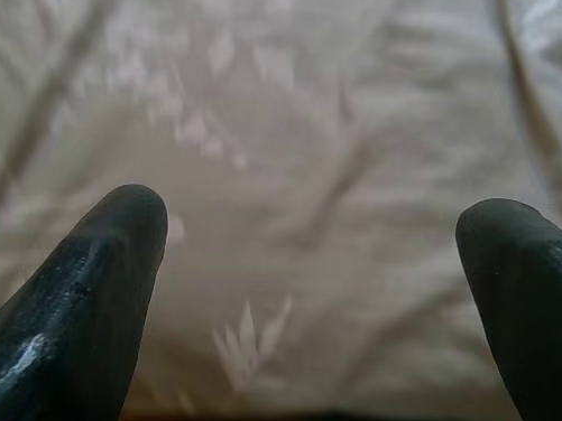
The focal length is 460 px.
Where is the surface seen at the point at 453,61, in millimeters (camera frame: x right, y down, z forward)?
(134, -117, 348)

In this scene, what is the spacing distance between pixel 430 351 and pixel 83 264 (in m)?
0.27

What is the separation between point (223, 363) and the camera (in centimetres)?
30.8

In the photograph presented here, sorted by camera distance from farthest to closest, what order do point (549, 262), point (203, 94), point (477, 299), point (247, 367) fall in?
1. point (203, 94)
2. point (247, 367)
3. point (477, 299)
4. point (549, 262)

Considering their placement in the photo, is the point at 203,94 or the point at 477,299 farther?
the point at 203,94

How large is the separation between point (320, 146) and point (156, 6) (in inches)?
7.41

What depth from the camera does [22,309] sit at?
0.06 metres

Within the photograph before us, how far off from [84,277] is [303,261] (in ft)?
0.82

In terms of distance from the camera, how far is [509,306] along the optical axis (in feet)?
0.27

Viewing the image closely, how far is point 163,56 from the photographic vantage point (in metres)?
0.36

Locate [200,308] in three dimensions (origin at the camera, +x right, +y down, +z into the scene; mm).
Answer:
(-55, 66, 307)

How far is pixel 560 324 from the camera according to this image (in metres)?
0.07

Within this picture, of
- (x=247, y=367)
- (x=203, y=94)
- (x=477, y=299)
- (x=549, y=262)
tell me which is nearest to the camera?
(x=549, y=262)

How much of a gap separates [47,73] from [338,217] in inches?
10.13

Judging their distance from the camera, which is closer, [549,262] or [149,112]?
[549,262]

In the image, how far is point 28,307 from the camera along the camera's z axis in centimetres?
6.1

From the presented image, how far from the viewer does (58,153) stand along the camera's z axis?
0.34 m

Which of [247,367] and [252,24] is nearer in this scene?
[247,367]

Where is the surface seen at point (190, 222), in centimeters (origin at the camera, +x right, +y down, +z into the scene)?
(-6.4, 0.8, 32.0)

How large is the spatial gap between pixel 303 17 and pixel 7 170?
0.26 m

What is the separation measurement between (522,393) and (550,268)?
0.95 inches

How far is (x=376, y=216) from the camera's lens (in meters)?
0.32

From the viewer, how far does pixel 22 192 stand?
0.33m
